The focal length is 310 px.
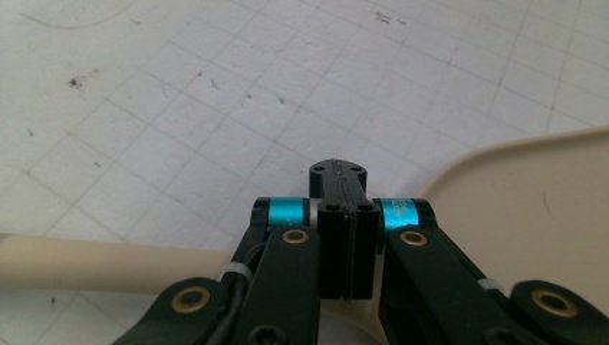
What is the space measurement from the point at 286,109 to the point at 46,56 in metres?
0.11

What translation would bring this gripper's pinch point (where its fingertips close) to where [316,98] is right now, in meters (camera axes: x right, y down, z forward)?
(-0.004, -0.039, 0.020)

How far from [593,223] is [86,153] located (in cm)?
18.3

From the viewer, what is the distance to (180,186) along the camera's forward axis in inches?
4.47

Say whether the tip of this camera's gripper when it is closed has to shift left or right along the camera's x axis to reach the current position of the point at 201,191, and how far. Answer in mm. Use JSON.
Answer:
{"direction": "left", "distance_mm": 47}

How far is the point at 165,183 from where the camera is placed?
114mm

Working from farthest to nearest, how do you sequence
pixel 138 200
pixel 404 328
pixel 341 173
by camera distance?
pixel 138 200
pixel 341 173
pixel 404 328

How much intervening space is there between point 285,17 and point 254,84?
1.75 inches

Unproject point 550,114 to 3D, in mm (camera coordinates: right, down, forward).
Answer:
(108, -26, 135)

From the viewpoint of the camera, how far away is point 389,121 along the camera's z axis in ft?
0.43

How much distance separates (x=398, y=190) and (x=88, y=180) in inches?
4.45

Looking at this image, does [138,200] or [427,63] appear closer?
[138,200]

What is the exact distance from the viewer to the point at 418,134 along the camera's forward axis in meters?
0.13

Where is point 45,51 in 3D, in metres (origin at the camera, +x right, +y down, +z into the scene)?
(-0.117, -0.055, 0.139)

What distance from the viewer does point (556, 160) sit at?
0.380 feet

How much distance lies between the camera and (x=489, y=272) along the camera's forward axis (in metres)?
0.09

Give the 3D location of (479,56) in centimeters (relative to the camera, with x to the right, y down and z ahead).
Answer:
(8.4, -5.6, 14.8)

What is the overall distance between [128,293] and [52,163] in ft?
0.23

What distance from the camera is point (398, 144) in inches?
4.93

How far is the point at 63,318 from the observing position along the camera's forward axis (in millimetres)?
94

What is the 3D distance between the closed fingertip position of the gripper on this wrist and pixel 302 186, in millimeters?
11

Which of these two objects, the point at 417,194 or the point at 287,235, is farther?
the point at 417,194

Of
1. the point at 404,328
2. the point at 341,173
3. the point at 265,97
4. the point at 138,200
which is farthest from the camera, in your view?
the point at 265,97

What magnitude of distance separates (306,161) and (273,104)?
0.03m

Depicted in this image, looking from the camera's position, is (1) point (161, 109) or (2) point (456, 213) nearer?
(2) point (456, 213)

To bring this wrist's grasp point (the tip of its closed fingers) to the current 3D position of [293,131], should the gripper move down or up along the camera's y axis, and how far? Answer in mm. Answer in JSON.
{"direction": "up", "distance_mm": 24}

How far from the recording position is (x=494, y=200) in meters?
0.10
